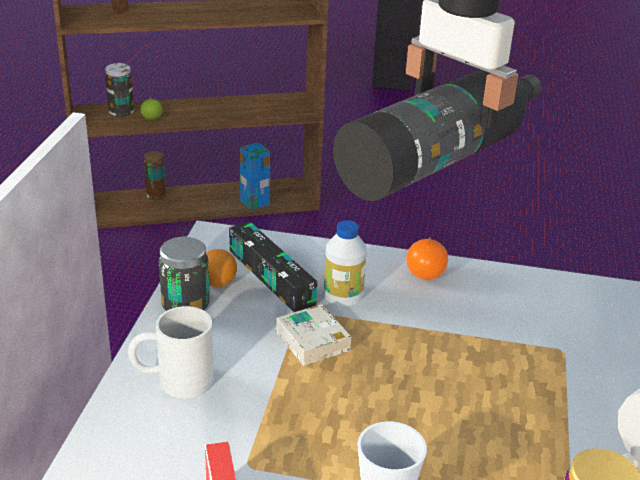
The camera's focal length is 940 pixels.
sensor-to-bottle at column 423, row 135 distance:
3 feet
the mug at column 180, row 356 camera distance:
4 feet
relative depth the point at column 81, row 272 wrt the jar at column 184, row 274:
1 foot
depth to the box at column 273, row 267:
4 feet
the point at column 355, row 6 depth value:
15 feet
